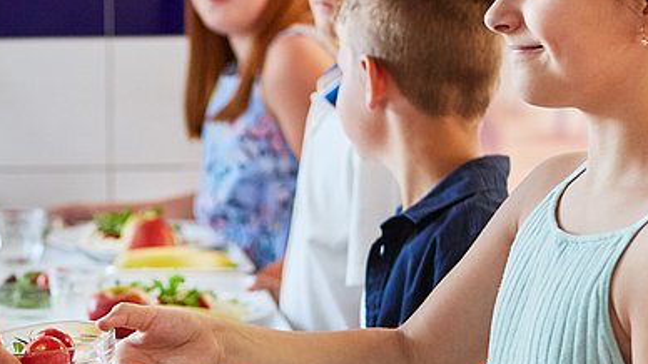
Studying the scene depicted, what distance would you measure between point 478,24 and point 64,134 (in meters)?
1.94

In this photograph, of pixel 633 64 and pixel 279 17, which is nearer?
pixel 633 64

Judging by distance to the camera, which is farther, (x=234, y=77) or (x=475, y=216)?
(x=234, y=77)

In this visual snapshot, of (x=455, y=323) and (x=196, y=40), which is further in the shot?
(x=196, y=40)

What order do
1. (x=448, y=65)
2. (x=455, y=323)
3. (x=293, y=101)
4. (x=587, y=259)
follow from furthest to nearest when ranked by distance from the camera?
(x=293, y=101), (x=448, y=65), (x=455, y=323), (x=587, y=259)

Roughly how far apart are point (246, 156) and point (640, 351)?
2.03 m

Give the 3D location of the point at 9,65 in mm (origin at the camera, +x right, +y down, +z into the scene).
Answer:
(-740, -275, 4139)

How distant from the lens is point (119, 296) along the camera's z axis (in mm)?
2776

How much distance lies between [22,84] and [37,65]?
6 cm

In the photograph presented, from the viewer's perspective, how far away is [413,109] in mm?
2406

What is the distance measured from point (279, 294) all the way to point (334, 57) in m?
0.61

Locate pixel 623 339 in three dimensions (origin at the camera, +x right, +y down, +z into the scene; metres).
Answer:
(0.27, 0.14, 1.63)

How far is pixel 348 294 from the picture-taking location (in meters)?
2.76

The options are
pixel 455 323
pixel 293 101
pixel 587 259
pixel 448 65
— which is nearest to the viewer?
pixel 587 259

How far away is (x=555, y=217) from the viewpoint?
178cm

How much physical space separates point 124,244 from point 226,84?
0.43 metres

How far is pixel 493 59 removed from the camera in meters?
2.43

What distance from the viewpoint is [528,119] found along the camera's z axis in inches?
347

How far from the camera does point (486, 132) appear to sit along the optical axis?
377 centimetres

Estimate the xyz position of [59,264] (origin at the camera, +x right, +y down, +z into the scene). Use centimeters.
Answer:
(-50, 16, 335)

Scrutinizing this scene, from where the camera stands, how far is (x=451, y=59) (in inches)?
94.4

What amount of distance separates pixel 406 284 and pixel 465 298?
1.09 feet

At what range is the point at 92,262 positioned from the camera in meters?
3.40
